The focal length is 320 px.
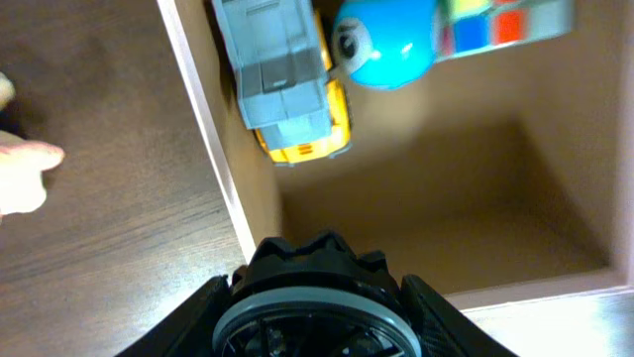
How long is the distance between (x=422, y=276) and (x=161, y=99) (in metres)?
0.222

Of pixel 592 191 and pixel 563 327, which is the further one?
pixel 563 327

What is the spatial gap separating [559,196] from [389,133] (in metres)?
0.114

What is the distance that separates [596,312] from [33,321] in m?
0.533

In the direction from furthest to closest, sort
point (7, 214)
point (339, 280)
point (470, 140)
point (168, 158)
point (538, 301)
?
point (7, 214), point (168, 158), point (470, 140), point (538, 301), point (339, 280)

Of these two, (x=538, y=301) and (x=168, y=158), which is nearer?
(x=538, y=301)

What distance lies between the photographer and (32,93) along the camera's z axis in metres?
0.244

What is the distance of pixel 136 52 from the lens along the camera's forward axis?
0.754 feet

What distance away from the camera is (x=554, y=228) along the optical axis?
20.4cm

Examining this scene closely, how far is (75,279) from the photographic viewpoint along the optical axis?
0.300 m

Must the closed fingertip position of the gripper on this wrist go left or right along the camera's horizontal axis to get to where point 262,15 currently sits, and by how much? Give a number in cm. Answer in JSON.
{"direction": "left", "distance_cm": 2.7}

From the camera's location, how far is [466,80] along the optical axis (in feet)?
0.726

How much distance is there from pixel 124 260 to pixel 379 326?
292mm

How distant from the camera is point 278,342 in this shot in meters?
0.074

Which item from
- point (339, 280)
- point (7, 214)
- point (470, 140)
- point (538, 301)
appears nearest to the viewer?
point (339, 280)

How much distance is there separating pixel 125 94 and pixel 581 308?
1.366 feet

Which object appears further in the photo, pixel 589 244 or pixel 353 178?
pixel 353 178

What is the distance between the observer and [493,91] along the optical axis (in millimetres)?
222

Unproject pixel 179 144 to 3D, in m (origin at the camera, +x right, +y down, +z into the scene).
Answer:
(-0.109, -0.027, 0.251)

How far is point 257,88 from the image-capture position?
0.520 feet

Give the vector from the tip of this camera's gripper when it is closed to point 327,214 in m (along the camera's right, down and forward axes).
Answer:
(0.008, -0.005, 0.165)

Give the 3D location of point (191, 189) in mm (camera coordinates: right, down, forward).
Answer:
(-104, 9, 263)

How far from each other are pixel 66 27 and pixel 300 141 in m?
0.199

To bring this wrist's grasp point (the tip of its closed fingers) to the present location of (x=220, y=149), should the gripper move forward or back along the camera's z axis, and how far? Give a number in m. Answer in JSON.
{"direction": "forward", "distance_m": 0.054}

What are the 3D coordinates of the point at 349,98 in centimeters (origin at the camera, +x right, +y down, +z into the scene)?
(2.2, -5.7, 22.9)

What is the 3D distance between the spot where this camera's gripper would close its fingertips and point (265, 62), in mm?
118

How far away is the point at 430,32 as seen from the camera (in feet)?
0.516
